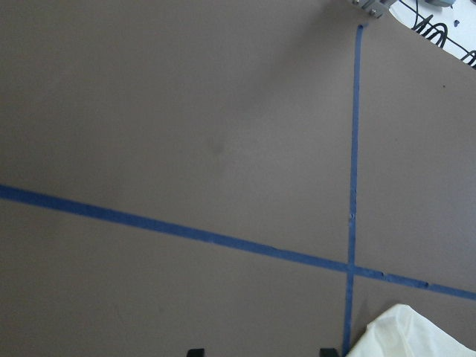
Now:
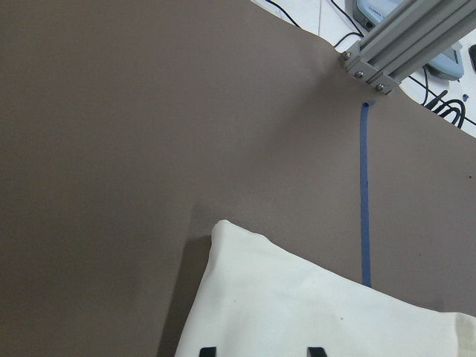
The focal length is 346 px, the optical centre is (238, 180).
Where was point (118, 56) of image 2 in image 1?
out of view
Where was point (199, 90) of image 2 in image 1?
out of view
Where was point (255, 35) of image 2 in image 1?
out of view
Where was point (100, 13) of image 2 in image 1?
out of view
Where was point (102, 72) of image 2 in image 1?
out of view
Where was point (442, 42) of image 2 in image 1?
out of view
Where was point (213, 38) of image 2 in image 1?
out of view
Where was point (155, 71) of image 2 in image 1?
out of view
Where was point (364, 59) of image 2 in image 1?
out of view
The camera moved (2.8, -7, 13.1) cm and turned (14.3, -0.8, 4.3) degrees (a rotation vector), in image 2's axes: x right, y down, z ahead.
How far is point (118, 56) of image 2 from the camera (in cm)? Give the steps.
Match in image 1: out of view, so can't triangulate
Estimated depth ≈ 27.0 cm
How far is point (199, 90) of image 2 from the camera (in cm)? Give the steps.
Match in image 1: out of view, so can't triangulate
Estimated depth ≈ 29.5 cm
